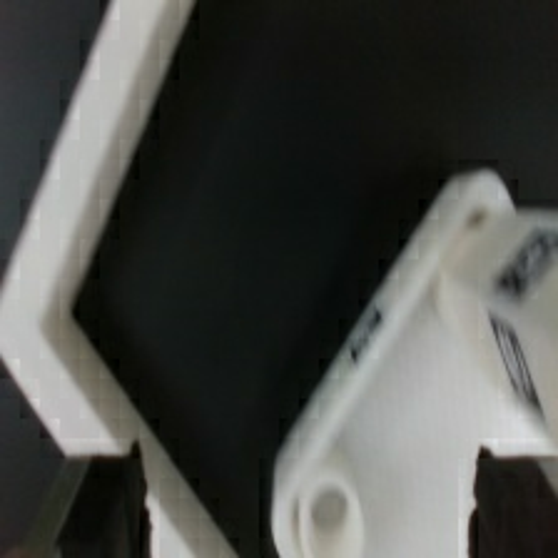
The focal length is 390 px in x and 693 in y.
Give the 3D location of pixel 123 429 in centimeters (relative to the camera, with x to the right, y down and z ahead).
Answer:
(-8.7, 4.7, 21.5)

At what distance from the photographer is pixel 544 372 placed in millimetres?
127

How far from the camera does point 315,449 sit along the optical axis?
0.21 m

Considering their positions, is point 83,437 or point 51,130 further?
point 51,130

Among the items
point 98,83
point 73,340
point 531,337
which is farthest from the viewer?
point 73,340

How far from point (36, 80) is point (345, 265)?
18.7cm

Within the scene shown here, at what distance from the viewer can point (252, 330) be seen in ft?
0.76

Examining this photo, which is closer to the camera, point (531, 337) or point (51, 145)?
point (531, 337)

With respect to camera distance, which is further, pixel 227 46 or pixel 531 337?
pixel 227 46

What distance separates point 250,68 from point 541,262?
15.2 centimetres

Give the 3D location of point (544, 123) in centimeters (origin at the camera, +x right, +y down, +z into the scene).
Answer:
(14.5, -4.7, 21.9)

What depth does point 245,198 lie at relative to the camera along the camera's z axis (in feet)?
0.74

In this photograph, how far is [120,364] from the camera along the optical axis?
0.771 feet

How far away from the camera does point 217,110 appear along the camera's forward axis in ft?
0.74

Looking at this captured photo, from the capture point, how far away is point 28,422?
0.24 metres

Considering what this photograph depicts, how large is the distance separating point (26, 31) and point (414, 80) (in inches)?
8.71

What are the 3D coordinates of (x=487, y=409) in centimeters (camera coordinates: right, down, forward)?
(11.7, 4.4, 22.7)

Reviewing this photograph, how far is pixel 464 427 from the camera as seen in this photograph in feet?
0.75

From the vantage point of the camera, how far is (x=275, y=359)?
0.760 feet

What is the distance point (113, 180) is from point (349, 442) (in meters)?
0.16

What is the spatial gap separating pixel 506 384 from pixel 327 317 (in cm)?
9.5

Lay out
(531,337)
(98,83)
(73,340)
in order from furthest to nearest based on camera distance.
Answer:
1. (73,340)
2. (98,83)
3. (531,337)

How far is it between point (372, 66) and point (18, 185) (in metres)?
0.21
